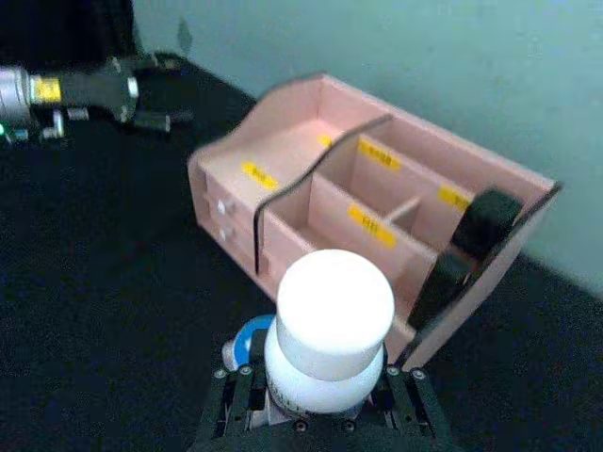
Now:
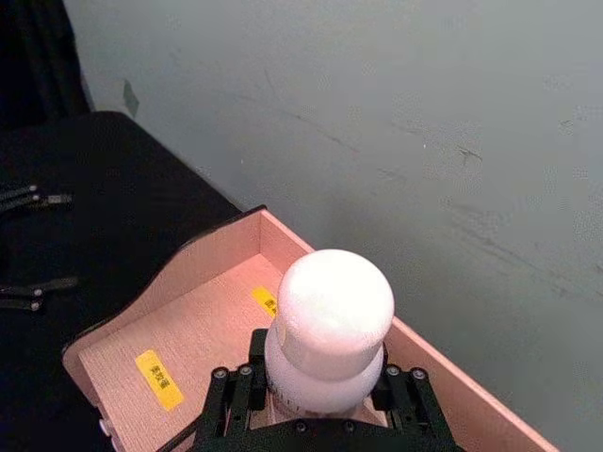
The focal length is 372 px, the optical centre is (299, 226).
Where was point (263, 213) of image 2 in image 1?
[324, 78]
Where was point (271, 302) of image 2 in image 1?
[331, 143]
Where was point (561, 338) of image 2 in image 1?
[547, 152]
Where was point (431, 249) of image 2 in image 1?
[451, 105]
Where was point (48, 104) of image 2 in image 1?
[105, 49]
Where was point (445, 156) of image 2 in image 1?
[463, 22]
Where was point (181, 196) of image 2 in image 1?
[236, 108]
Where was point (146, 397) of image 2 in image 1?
[252, 183]
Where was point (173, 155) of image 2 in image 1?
[225, 81]
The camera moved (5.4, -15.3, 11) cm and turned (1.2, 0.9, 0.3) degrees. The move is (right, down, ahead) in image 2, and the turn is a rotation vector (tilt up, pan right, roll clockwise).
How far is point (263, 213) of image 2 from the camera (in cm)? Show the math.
Match in image 1: (324, 78)
Lens distortion: small
Without the rotation = (324, 78) rotated by (-1.2, -0.9, -0.3) degrees = (317, 87)
Shift in y = 87 − 213 = -126 px
Pixels from centre = 87 − 226 = -139 px
Depth = (focal length × move down − pixels from centre × move ahead) ÷ shift = (372 × (-15.3) − (-139) × 11) ÷ (-126) = (-5691.6 − (-1529)) ÷ (-126) = -4162.6 ÷ (-126) = 33.0 cm
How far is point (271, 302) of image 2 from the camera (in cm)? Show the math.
Match in image 1: (331, 143)
Lens distortion: small
Without the rotation = (331, 143) rotated by (-1.2, -0.9, -0.3) degrees = (325, 151)
Shift in y = 151 − 302 = -151 px
Pixels from centre = 151 − 226 = -75 px
Depth = (focal length × move down − pixels from centre × move ahead) ÷ shift = (372 × (-15.3) − (-75) × 11) ÷ (-151) = (-5691.6 − (-825)) ÷ (-151) = -4866.6 ÷ (-151) = 32.2 cm
